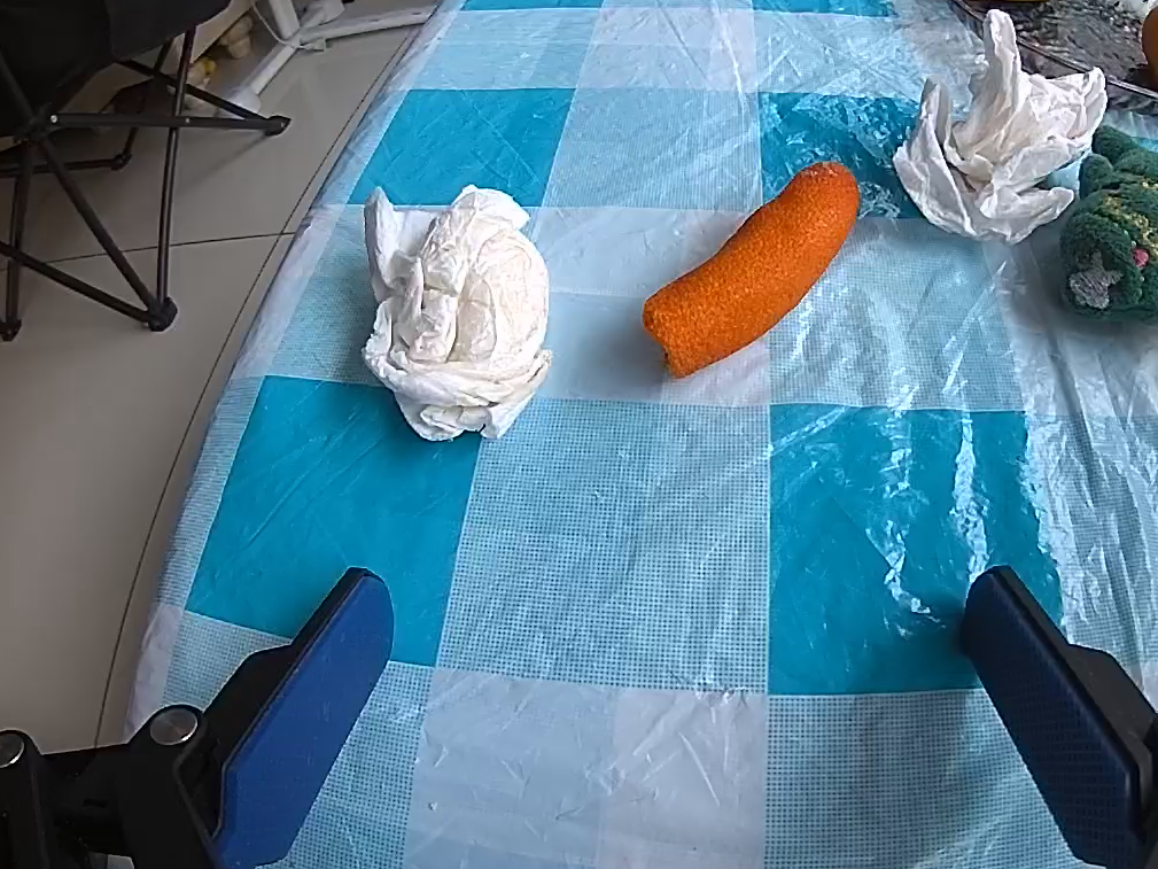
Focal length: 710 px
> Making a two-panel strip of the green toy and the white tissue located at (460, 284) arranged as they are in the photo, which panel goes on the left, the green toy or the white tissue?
The white tissue.
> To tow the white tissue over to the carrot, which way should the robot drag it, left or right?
Right.
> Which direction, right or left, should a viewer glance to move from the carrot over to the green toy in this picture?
Right.
